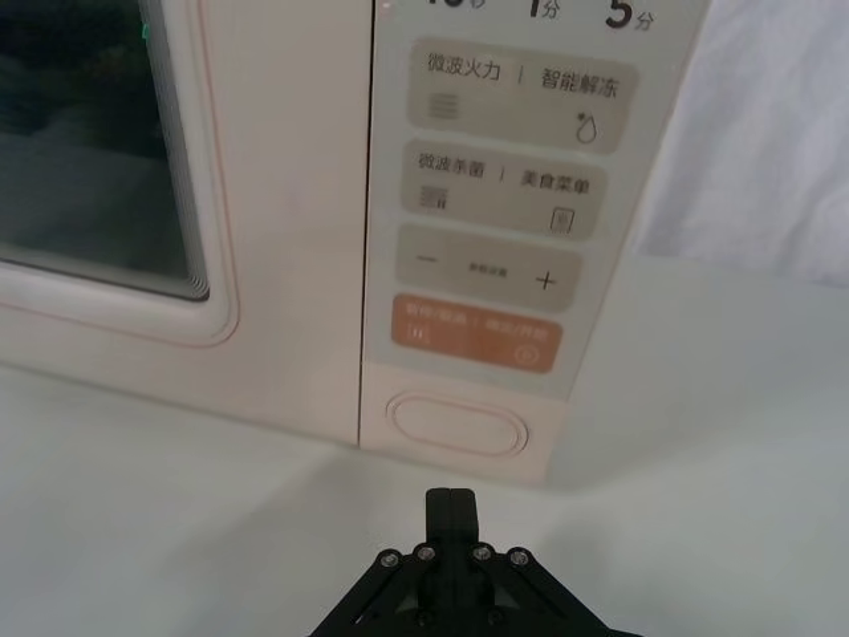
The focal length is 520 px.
Roughly how long would you say the button at (457,426) is, in cm? Round it.
Answer:
~6cm
